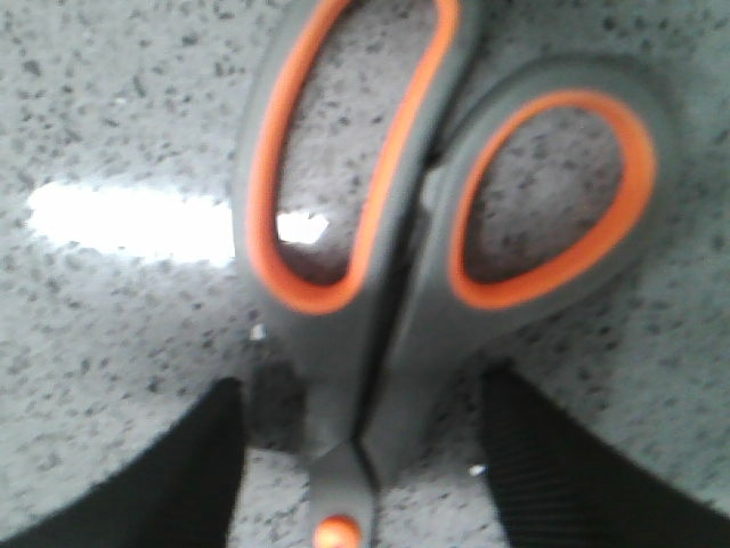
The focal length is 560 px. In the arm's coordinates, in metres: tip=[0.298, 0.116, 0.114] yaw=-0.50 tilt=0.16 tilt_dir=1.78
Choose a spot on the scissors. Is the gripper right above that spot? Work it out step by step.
Scissors: pixel (376, 339)
Going straight down, the gripper lands at: (372, 414)
Error right in the picture ~ 0.001 m
Error up in the picture ~ 0.017 m
Picture right, in the arm's axes = (cos(yaw), sin(yaw)) = (cos(-0.50), sin(-0.50)) = (0.878, -0.479)
Picture up, in the arm's axes = (-sin(yaw), cos(yaw)) = (0.479, 0.878)
Move = error right * picture right + error up * picture up = 0.001 * (0.878, -0.479) + 0.017 * (0.479, 0.878) = (0.009, 0.014) m
Target = tip + move = (0.298, 0.116) + (0.009, 0.014) = (0.307, 0.130) m
Distance to move = sqrt(0.009**2 + 0.014**2) = 0.017 m
Lined up (within 0.02 m)? 0.017 < 0.02, so yes
